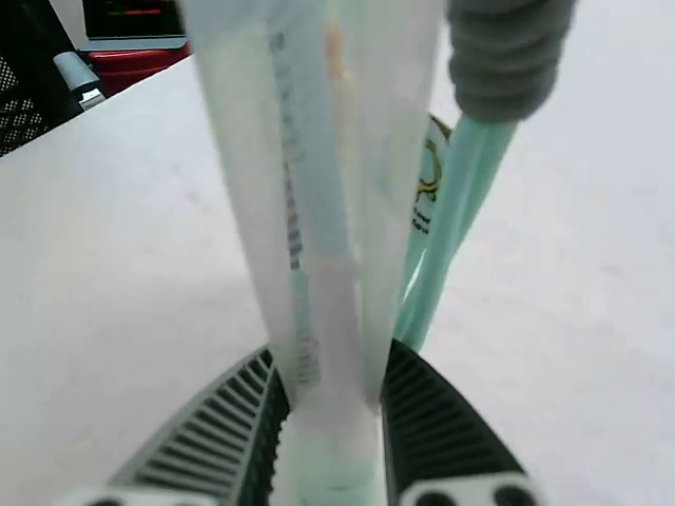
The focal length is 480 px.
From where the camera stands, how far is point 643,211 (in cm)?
25.5

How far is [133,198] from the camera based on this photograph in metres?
0.293

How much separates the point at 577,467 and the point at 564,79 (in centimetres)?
26.2

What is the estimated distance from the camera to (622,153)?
0.926 feet

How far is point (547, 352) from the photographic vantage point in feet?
0.693

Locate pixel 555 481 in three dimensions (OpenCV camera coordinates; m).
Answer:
(0.082, 0.086, 0.180)

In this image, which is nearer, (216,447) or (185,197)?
(216,447)

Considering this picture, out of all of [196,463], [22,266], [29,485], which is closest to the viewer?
[196,463]

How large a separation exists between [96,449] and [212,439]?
0.144 metres

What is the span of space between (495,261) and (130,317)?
0.186 meters

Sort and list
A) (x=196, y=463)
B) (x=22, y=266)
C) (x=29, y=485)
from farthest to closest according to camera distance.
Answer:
(x=22, y=266)
(x=29, y=485)
(x=196, y=463)

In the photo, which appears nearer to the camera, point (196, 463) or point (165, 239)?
point (196, 463)

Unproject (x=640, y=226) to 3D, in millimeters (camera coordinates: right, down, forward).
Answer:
(158, -14, 249)

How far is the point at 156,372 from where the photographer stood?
0.219 m

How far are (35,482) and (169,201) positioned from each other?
15.8cm

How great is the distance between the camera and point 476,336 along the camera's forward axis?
0.716 feet

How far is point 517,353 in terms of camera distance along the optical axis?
21.2cm

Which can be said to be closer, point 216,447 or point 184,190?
point 216,447

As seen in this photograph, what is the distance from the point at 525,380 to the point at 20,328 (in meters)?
0.245

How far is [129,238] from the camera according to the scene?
0.273 meters

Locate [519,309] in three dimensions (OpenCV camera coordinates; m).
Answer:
(0.086, 0.026, 0.225)

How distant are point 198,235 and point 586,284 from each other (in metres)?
0.204

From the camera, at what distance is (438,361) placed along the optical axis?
21.2 cm
